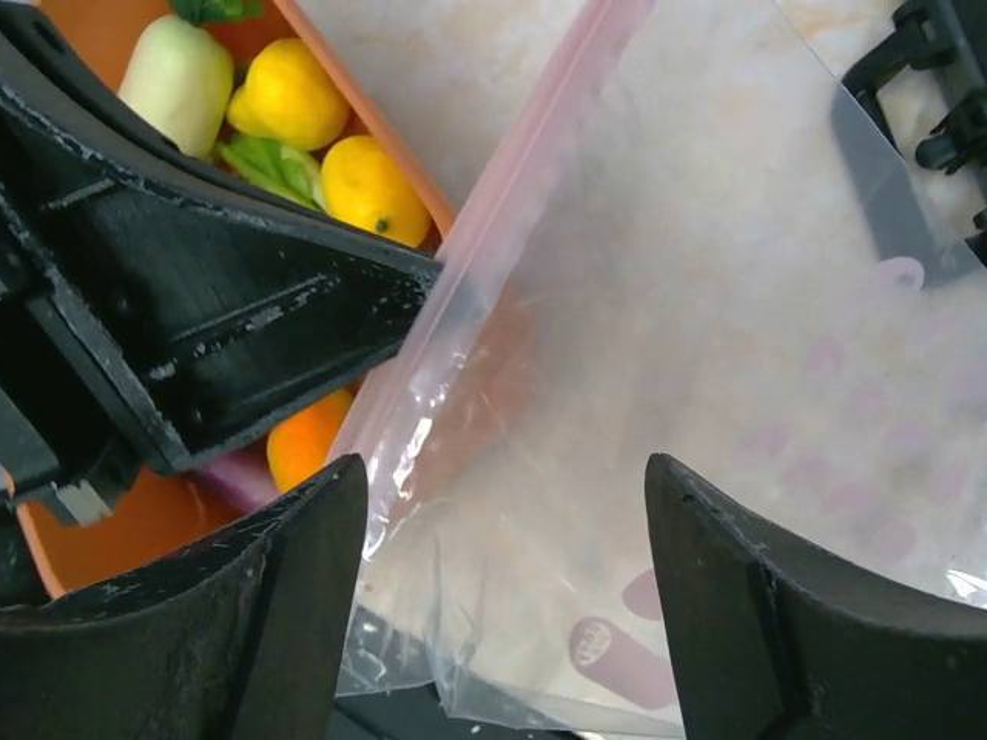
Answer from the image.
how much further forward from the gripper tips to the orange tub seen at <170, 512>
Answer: 118 mm.
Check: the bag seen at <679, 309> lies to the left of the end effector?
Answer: No.
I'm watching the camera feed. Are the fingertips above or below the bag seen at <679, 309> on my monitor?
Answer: Below.
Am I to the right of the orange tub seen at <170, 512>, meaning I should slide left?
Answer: Yes.
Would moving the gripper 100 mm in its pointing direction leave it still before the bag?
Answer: Yes.
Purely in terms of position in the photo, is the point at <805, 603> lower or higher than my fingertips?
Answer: Lower.
